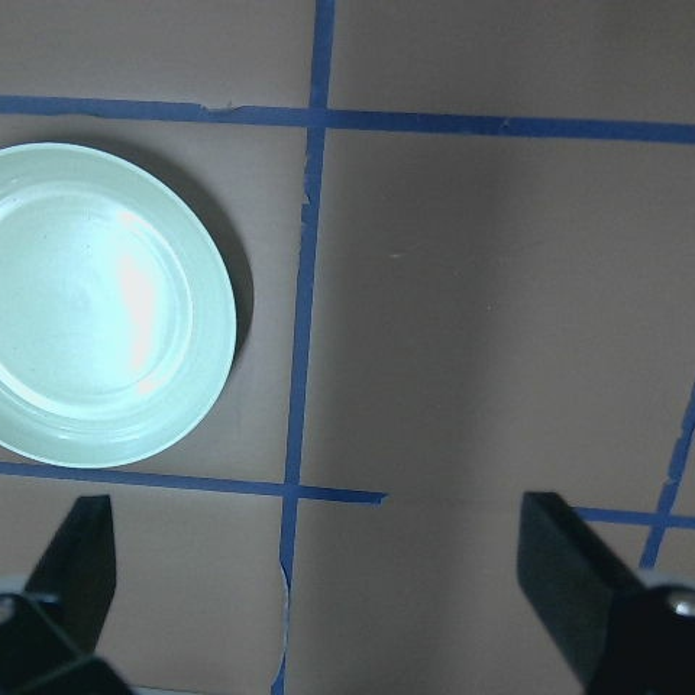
Say how far the tool tip is from the plate located at (70, 307).

0.292 metres from the fingertips.

